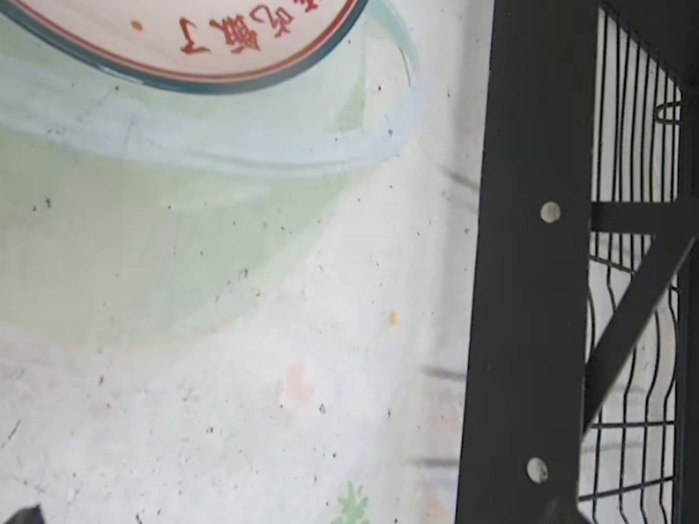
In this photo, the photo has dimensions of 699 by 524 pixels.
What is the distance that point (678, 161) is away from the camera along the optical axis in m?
0.49

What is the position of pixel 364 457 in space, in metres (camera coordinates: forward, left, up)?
(0.260, -0.005, -0.076)

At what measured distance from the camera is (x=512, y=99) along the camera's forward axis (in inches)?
10.63

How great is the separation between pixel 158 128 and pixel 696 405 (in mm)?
435

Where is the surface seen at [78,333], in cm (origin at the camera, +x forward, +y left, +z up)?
(17.1, 8.0, -1.9)

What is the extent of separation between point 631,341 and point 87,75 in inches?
8.24

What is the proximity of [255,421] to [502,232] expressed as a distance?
12.9cm

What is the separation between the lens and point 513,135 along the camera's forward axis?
0.27 m

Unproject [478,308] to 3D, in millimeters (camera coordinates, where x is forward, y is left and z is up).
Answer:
(268, -55, -18)

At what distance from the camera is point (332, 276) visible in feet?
0.80

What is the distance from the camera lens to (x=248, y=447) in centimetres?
21.7

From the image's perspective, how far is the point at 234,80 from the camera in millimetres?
181

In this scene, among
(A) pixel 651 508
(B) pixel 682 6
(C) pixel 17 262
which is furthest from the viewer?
(A) pixel 651 508

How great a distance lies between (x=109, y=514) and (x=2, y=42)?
132mm

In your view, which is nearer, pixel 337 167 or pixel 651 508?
pixel 337 167

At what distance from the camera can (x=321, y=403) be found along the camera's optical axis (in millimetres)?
242

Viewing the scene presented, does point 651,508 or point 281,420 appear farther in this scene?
point 651,508

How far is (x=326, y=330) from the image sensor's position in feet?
0.80

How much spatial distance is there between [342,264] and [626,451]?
0.892 ft

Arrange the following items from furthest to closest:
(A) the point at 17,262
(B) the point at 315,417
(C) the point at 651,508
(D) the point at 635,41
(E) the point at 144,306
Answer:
(C) the point at 651,508
(D) the point at 635,41
(B) the point at 315,417
(E) the point at 144,306
(A) the point at 17,262

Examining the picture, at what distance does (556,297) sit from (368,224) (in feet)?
0.26

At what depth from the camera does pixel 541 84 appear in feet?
0.86
